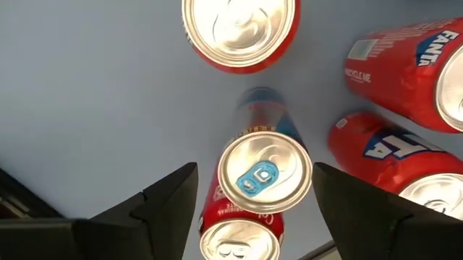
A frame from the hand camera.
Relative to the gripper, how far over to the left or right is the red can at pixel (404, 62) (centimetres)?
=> right: 9.5
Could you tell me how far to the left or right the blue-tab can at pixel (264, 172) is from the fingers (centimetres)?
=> right: 0.7
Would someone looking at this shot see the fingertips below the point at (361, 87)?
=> yes
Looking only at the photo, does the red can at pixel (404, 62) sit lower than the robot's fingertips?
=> no
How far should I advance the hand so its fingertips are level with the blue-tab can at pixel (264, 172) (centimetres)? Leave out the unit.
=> 1.8
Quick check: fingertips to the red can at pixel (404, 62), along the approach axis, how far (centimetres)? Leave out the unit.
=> 5.4
